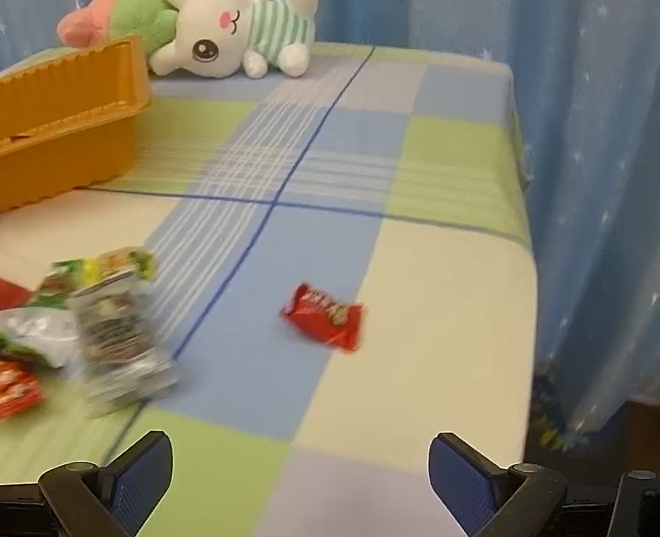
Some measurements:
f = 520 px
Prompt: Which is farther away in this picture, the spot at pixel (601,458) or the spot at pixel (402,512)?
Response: The spot at pixel (601,458) lies farther out.

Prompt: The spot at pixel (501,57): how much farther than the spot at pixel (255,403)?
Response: About 41.9 cm further away.

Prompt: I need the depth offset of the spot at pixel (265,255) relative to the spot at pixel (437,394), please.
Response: 8.3 cm more distance.

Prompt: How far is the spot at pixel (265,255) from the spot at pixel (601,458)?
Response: Around 102.2 cm, point to point.

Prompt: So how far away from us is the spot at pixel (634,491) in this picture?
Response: 7.5 cm.

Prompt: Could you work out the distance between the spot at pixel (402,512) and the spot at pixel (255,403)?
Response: roughly 8.4 cm

